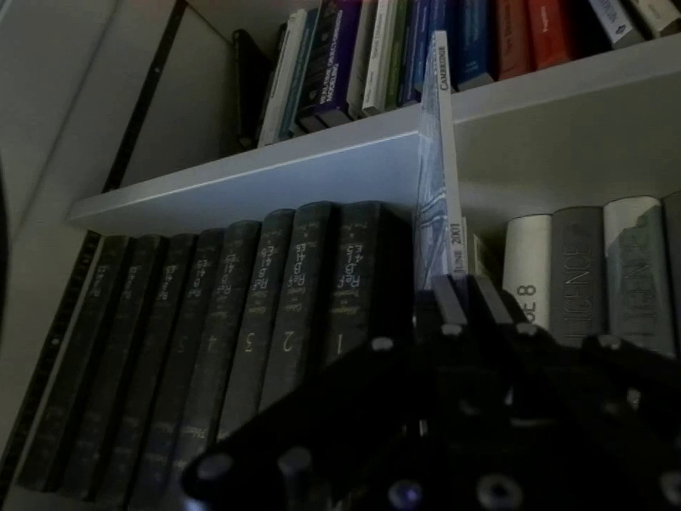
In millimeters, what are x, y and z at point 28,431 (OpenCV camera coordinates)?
(-330, 187, 539)

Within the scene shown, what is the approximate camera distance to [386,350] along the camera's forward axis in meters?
0.12

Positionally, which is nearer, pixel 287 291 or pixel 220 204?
pixel 287 291

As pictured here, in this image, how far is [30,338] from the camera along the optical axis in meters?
0.55

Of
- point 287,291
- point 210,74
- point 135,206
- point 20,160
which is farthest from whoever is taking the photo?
point 210,74

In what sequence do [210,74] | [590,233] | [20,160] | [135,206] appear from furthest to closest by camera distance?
[210,74] → [20,160] → [135,206] → [590,233]

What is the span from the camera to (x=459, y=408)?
9.0 cm

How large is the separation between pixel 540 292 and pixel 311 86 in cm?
40.3

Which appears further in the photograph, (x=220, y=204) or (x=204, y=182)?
(x=220, y=204)

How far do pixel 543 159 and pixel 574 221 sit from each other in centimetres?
7.5

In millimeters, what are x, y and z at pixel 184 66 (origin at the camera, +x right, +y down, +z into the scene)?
(-231, -281, 737)

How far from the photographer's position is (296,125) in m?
0.61

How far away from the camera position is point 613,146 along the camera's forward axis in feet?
0.97

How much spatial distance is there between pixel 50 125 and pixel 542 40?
0.56m

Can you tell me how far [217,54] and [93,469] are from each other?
2.001ft

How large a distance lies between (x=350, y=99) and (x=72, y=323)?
412mm

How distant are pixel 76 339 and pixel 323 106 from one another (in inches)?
15.21

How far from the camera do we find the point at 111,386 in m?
0.52

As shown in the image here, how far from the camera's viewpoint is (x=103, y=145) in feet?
2.09

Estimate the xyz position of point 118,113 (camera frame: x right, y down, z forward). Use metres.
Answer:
(-0.290, -0.186, 0.655)

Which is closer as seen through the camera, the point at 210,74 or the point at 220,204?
the point at 220,204

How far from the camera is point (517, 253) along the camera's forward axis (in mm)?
394

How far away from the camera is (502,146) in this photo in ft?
1.04
